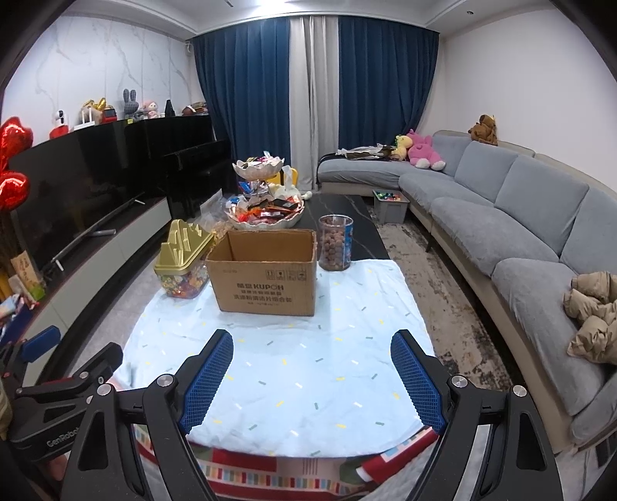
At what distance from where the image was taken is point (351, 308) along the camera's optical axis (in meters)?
0.56

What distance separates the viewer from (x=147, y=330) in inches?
19.02

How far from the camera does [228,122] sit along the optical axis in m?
2.39

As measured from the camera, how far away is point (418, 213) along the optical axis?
163.5 centimetres

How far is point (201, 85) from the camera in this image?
6.946 ft

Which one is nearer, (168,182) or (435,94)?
(168,182)

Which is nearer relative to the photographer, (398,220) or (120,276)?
(120,276)

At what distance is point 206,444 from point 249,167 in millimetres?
793

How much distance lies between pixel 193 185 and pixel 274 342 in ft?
6.87

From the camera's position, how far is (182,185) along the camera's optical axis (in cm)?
185.1

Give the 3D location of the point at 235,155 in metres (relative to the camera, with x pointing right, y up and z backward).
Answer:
(-0.932, 1.337, -2.583)

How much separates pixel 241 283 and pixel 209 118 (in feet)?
9.42

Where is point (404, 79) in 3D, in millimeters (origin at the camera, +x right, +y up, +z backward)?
(1095, 2197, -2013)

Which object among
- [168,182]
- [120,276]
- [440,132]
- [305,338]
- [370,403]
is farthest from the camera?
[440,132]

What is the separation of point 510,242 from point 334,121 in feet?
7.83

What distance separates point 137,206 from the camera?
1.50m

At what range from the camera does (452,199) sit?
4.057 feet

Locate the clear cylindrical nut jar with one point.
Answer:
(336, 242)
